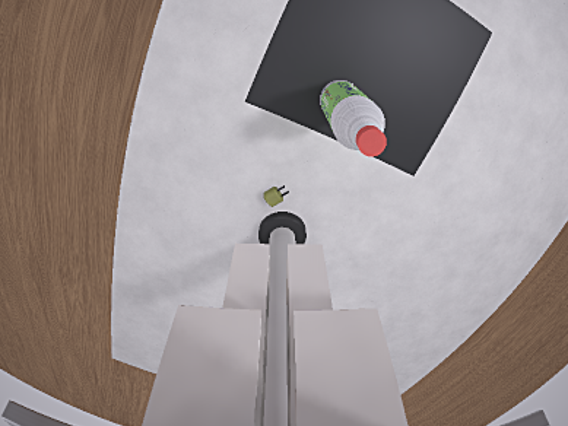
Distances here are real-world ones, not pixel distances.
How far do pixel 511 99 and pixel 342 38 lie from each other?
342 millimetres

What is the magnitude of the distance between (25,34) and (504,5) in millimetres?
1686

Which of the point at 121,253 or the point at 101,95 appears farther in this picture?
the point at 101,95

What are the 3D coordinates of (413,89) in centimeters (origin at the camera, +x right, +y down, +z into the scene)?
(21.3, -19.7, 47.1)

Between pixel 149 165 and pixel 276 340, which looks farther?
pixel 149 165

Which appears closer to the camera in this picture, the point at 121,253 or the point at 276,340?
the point at 276,340

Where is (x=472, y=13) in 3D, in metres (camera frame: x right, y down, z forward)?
(0.312, -0.317, 0.396)

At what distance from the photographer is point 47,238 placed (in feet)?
5.086

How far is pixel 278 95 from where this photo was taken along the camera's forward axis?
0.480 meters

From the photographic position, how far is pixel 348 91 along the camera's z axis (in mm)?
390

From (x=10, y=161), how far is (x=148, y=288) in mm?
1339

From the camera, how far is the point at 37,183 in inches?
53.31

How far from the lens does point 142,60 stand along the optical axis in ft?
3.510

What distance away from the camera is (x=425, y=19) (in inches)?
16.07

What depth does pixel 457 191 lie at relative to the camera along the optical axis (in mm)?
575

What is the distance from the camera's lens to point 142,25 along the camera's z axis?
99.5 cm

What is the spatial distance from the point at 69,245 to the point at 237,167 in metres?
1.562
